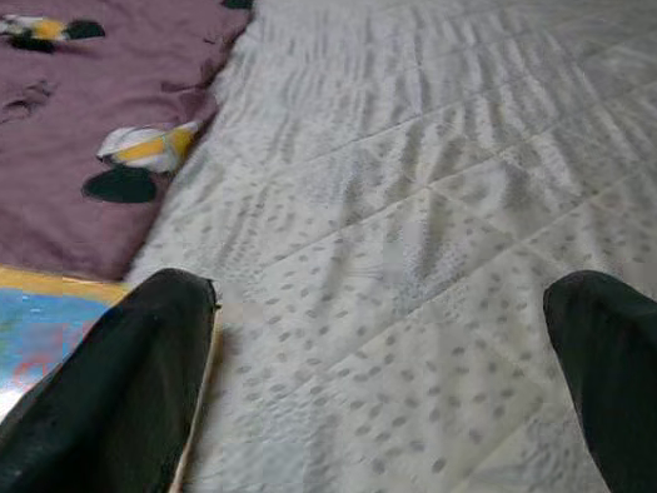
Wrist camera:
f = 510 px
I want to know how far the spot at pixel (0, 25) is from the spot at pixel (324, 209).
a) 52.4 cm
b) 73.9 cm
a) 52.4 cm
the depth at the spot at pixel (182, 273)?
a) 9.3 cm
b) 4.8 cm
a) 9.3 cm
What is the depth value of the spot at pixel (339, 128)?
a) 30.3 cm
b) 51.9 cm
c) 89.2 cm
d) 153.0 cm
b) 51.9 cm
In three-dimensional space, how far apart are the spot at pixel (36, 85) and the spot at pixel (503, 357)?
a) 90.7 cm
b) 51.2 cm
b) 51.2 cm
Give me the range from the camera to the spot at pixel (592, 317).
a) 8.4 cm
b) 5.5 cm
a) 8.4 cm
